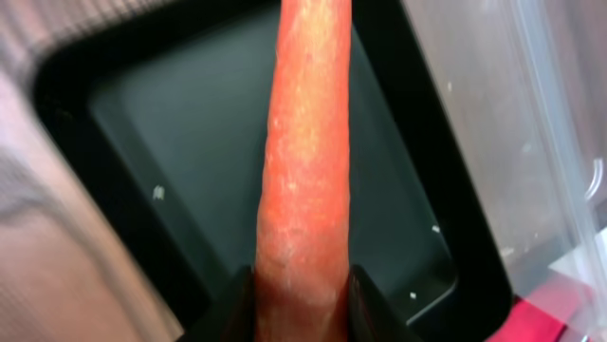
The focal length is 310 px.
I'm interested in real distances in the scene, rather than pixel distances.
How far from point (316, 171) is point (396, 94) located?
0.143 meters

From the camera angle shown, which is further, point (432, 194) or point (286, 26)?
point (432, 194)

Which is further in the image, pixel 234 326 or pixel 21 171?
pixel 21 171

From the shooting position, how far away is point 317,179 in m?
0.088

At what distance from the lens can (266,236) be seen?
0.088 metres

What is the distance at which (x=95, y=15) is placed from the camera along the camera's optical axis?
16.6 centimetres

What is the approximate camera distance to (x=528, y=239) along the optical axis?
0.266m

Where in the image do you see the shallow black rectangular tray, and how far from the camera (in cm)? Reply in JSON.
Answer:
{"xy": [190, 142], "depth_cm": 18.4}

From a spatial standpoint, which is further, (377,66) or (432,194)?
(432,194)

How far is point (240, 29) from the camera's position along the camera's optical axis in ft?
0.608

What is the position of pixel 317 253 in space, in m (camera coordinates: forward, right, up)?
(0.084, 0.004, -0.022)

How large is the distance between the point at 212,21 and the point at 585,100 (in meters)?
0.314

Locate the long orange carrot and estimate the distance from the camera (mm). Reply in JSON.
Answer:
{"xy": [308, 162], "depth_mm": 89}

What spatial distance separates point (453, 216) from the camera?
221 millimetres

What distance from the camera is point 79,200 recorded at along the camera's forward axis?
17.3 centimetres

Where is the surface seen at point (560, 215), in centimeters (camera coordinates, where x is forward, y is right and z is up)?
(27.3, 23.0, -3.9)

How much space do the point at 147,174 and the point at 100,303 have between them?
0.271ft

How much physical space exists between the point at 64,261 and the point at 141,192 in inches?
2.28

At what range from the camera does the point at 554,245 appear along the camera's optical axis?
0.263 metres
